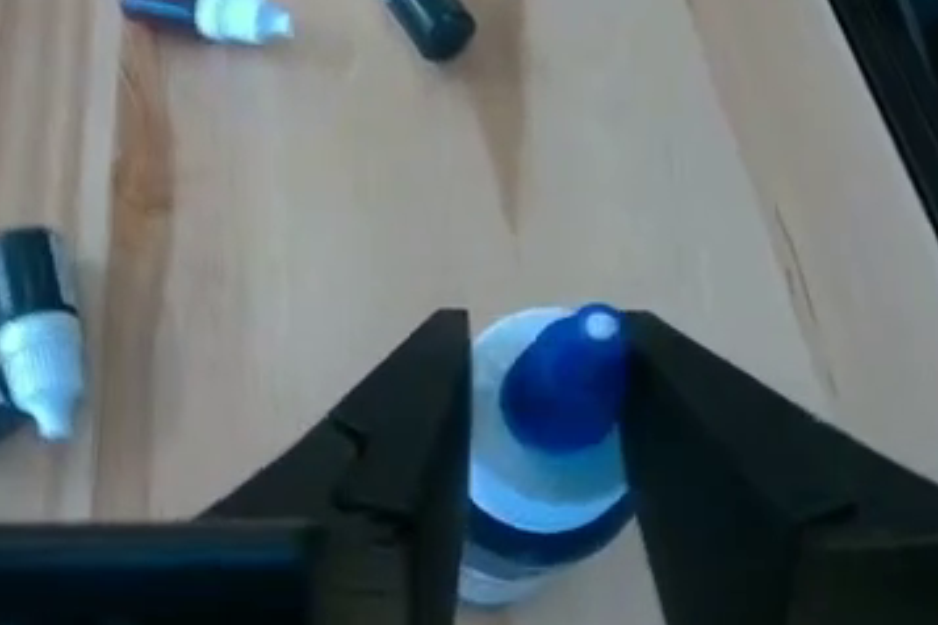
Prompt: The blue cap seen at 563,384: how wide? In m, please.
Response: 0.014 meters

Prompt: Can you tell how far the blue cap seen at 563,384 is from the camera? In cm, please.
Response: 9.5 centimeters

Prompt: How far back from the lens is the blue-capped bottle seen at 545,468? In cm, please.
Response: 10.2 centimeters

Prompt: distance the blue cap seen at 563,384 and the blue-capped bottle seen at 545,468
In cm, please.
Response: 1.3 centimeters

